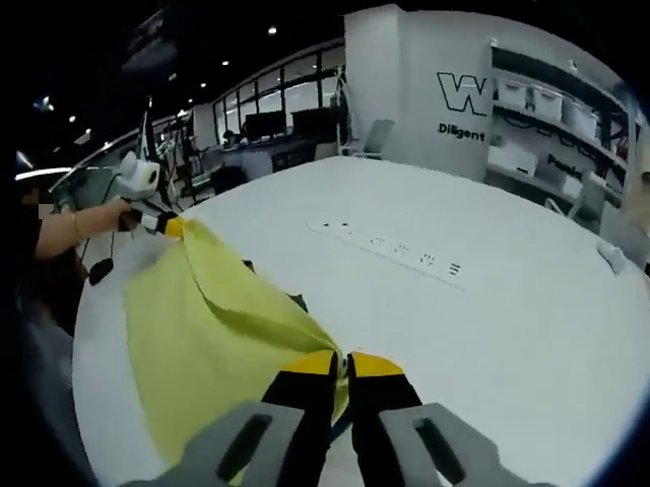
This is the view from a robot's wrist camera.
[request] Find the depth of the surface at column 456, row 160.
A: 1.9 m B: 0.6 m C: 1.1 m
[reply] A: 1.9 m
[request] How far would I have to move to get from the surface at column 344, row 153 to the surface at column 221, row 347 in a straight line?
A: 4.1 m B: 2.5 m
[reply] B: 2.5 m
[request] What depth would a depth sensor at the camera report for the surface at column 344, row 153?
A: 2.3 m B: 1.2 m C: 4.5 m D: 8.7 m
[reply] A: 2.3 m
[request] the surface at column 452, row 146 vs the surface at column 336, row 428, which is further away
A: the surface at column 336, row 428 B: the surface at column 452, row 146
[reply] B: the surface at column 452, row 146
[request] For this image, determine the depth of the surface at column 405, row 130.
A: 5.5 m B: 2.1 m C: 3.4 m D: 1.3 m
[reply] B: 2.1 m
